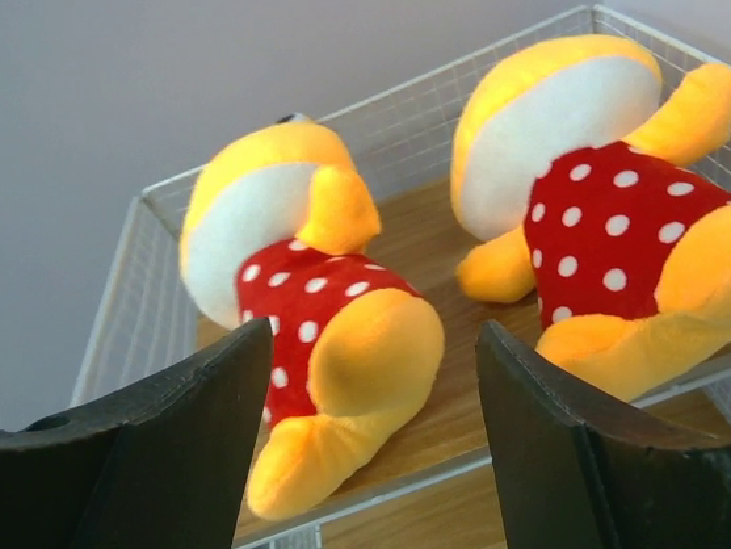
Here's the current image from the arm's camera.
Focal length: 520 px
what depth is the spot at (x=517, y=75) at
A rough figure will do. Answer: It's 9 inches away.
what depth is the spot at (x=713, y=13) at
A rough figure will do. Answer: It's 9 inches away.
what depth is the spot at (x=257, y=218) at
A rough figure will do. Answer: It's 9 inches away.
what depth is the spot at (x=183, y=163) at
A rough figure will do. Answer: It's 14 inches away.
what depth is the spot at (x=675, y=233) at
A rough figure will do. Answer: It's 6 inches away.
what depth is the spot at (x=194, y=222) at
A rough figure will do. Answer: It's 9 inches away.
